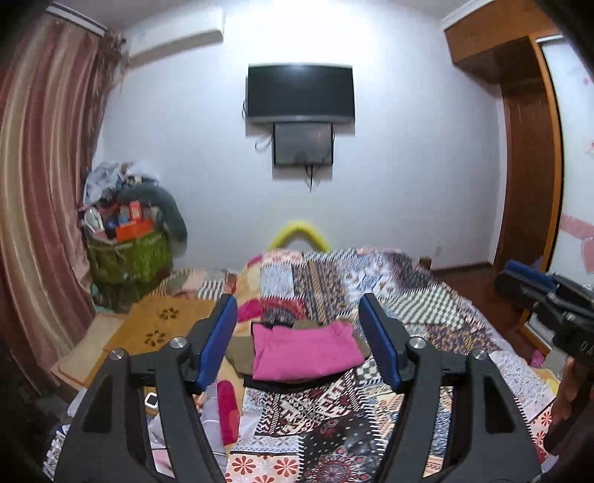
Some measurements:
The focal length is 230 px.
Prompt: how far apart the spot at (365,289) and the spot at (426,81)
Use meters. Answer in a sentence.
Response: That's roughly 1.79 m.

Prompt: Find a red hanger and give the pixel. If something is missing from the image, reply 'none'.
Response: none

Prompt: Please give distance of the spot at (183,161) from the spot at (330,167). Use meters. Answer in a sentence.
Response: That's roughly 1.08 m.

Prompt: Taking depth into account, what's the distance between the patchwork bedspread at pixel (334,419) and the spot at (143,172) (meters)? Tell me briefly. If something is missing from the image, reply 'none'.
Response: Close to 1.79 m.

